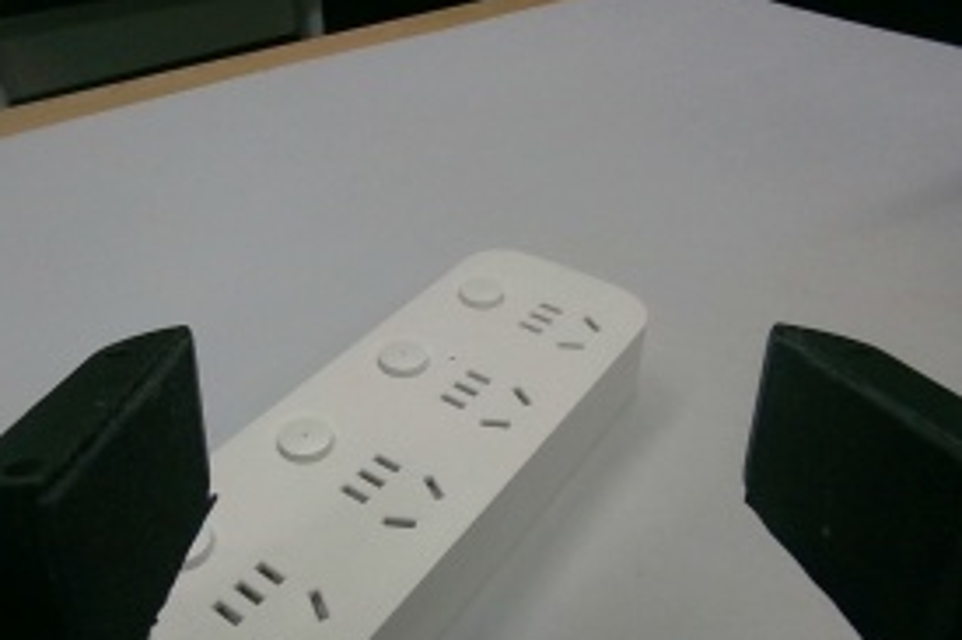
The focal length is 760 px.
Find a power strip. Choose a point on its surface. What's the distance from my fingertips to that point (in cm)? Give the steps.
Where the fingertips would meet: at (494, 419), depth ≈ 11.2 cm
Power strip: at (386, 480), depth ≈ 19.5 cm
Forward = object depth − fingertip depth = 19.5 − 11.2 = 8.3 cm
Right of the fingertips ≈ -2.0 cm
Down from the fingertips ≈ 1.7 cm
Distance = √(forward² + right² + down²) = √(8.3² + (-2.0)² + 1.7²) = 8.7 cm
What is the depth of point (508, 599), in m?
0.202
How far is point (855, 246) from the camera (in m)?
0.332
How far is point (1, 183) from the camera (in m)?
0.400
